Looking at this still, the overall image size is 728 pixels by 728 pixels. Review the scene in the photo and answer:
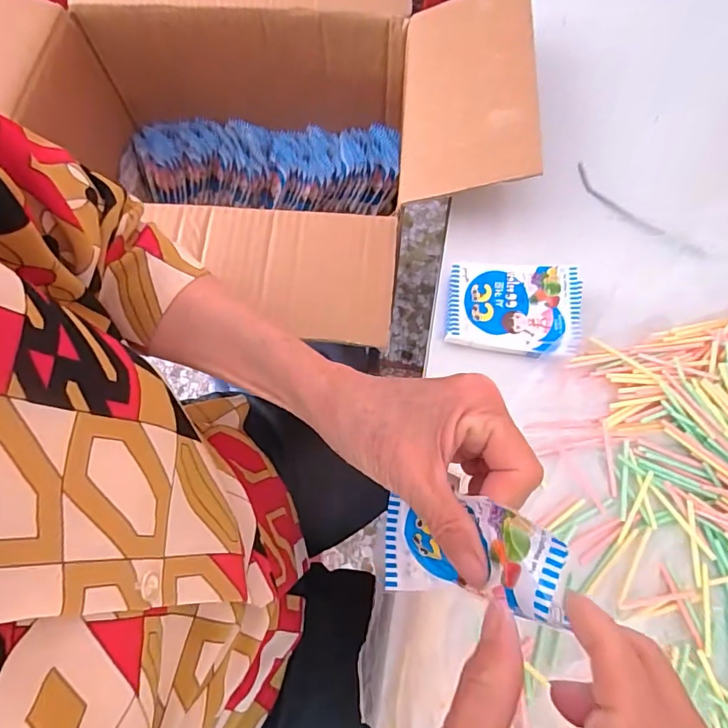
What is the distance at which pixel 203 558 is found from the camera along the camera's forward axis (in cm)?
26.0

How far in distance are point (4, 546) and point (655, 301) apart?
453mm

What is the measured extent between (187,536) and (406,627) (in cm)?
17.5

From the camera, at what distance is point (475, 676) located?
167mm

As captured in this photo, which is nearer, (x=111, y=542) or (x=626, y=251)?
(x=111, y=542)

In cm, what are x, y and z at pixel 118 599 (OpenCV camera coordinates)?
(-10.3, 9.9, 20.6)

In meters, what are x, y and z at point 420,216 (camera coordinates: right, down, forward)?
(0.138, -0.365, 1.204)

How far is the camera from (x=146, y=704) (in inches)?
8.52

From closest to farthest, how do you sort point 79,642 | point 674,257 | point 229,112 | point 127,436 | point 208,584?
1. point 79,642
2. point 127,436
3. point 208,584
4. point 674,257
5. point 229,112

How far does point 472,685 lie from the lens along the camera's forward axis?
0.166 m

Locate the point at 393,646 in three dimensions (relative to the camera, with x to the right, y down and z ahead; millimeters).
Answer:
(20, 193, 333)

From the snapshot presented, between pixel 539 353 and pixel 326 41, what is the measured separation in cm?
42.8

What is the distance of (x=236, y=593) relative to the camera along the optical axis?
26.8 centimetres

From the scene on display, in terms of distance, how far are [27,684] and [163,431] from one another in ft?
0.358

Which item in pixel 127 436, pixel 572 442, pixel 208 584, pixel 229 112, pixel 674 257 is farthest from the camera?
pixel 229 112

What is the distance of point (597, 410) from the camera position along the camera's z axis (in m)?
0.392

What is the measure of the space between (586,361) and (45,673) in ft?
1.277

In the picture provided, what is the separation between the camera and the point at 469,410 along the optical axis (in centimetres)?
22.2

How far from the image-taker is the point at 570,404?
389 mm

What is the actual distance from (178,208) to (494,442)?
0.357m

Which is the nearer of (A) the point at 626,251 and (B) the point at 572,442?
(B) the point at 572,442

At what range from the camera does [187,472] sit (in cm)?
26.3

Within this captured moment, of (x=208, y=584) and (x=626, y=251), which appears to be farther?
(x=626, y=251)
